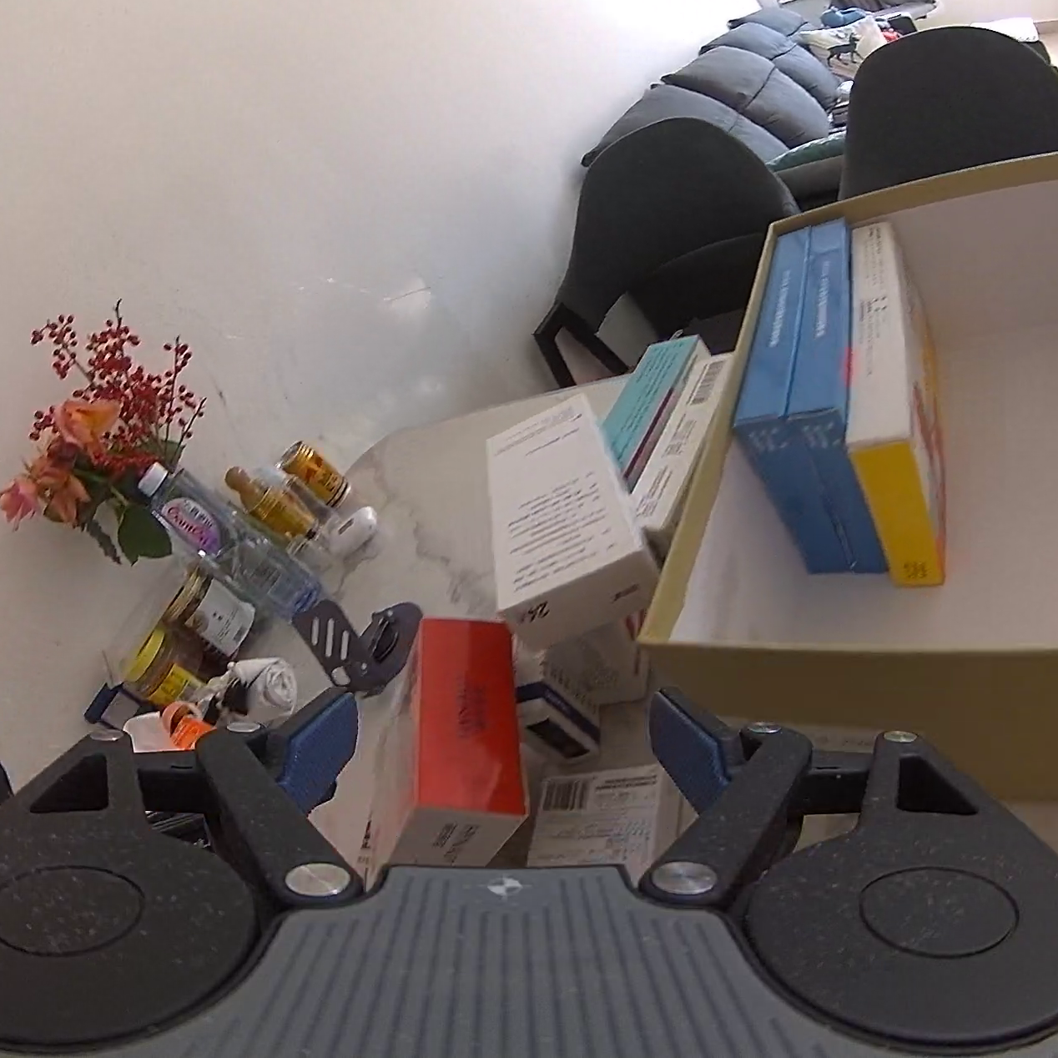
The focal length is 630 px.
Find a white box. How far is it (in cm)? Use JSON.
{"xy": [573, 566], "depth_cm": 23.5}
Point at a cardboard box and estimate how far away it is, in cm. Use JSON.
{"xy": [1028, 667], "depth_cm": 10.4}
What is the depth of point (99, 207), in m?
0.584
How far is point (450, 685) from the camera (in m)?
0.258
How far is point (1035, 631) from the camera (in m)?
0.186
